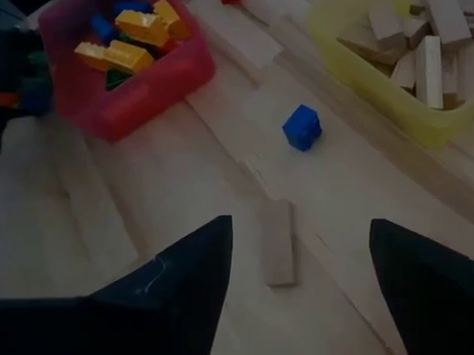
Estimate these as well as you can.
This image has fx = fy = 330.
[INFO] the wooden block offset from gripper (L/R): 0.7 centimeters to the left
[INFO] fingertips to the blue brick along approach axis: 21.5 centimeters
[INFO] the wooden block vertical misalignment, end effector frame: 10.5 centimeters down
